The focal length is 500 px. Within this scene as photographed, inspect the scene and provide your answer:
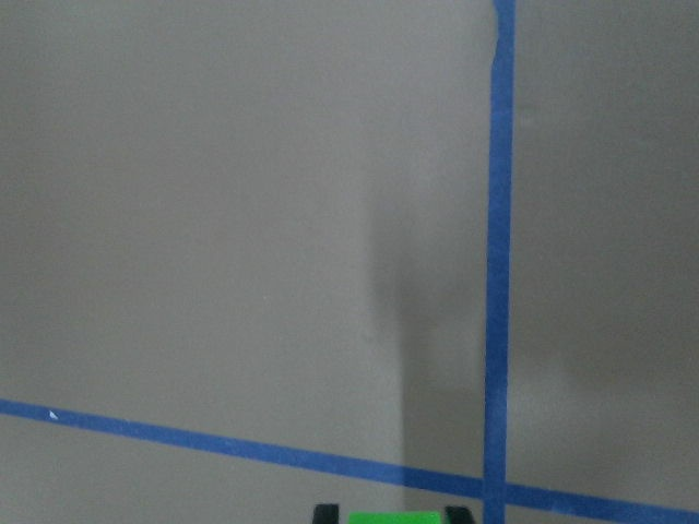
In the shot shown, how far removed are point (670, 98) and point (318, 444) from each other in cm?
23.2

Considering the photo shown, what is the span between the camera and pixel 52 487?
1.106ft

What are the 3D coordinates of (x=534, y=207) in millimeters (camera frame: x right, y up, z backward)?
(84, 24, -230)

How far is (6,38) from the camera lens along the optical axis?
0.336 metres

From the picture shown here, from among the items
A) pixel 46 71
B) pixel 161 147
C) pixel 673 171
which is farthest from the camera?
pixel 46 71

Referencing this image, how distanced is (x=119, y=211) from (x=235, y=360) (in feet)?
0.386

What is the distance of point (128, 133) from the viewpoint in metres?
0.304

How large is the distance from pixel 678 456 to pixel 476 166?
0.503 ft

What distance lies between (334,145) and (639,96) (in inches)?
5.47

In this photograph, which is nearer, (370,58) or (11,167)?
(370,58)

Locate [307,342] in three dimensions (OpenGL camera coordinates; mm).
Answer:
(-23, -44, -270)

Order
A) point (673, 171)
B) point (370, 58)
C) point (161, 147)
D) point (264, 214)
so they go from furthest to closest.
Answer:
1. point (161, 147)
2. point (264, 214)
3. point (370, 58)
4. point (673, 171)

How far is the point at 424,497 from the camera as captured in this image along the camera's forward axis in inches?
9.95

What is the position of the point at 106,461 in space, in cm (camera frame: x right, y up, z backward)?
(-15.5, -12.8, -32.0)

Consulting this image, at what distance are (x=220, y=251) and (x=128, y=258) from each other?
6.5 centimetres

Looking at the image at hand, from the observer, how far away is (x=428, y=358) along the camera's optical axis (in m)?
0.249

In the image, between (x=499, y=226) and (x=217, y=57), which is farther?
(x=217, y=57)

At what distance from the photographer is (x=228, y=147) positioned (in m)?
0.281

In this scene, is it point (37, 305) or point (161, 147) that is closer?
point (161, 147)

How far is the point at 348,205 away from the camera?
259 millimetres

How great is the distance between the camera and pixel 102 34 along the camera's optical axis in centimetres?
30.8

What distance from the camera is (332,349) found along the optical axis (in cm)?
26.6

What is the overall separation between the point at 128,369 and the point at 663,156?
0.306m
